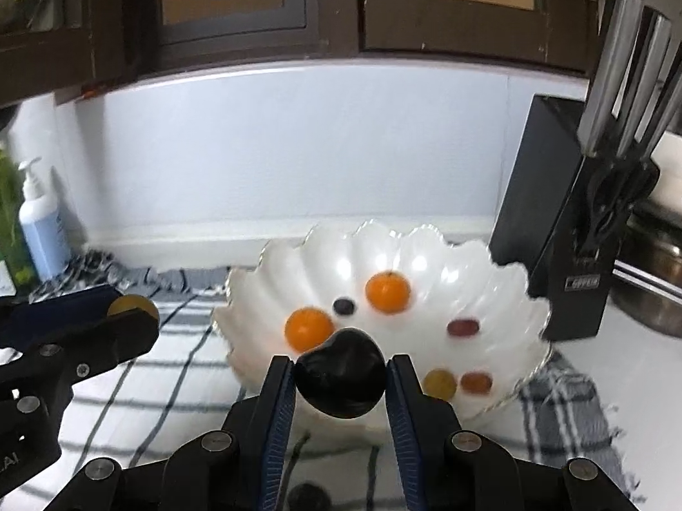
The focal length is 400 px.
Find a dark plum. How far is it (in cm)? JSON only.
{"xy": [341, 380], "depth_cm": 11.4}
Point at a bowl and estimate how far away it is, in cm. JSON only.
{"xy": [503, 299], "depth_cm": 35.5}
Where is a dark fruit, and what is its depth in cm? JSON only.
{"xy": [307, 499], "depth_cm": 21.3}
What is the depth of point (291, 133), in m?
0.446
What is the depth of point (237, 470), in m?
0.073
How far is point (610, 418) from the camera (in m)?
0.261
